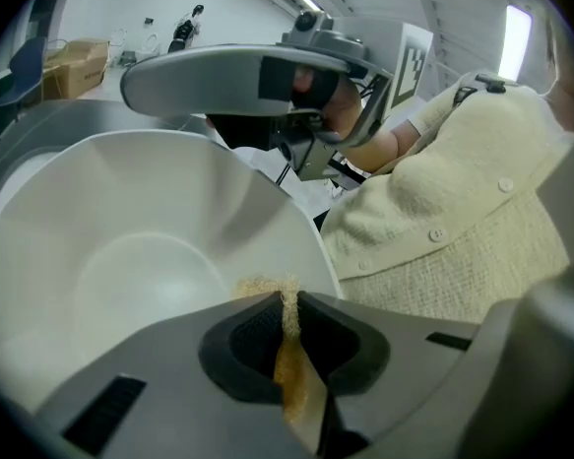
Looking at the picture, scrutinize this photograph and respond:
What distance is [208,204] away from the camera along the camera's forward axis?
14.6 centimetres

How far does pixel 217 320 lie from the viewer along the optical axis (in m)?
0.048

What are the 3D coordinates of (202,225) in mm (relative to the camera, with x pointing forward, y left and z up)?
(152, 94, 4)

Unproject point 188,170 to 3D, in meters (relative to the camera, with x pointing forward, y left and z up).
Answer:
(0.127, 0.100, 0.058)

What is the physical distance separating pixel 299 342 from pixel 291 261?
5.9cm

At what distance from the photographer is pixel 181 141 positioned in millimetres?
106

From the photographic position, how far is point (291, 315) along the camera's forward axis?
8.2 cm

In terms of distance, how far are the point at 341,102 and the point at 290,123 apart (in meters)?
0.048

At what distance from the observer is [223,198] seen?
0.459 feet

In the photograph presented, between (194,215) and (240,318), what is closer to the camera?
(240,318)

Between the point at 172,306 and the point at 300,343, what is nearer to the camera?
the point at 300,343

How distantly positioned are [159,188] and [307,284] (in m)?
0.176

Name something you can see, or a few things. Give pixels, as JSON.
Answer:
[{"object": "yellowish scrub sponge", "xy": [260, 288]}]

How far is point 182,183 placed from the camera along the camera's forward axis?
133 mm

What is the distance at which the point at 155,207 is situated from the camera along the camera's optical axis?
0.134 meters

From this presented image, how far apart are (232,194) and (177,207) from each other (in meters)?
0.071

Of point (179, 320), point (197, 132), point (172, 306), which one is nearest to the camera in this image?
point (179, 320)

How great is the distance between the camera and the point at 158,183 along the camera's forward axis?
0.409 feet
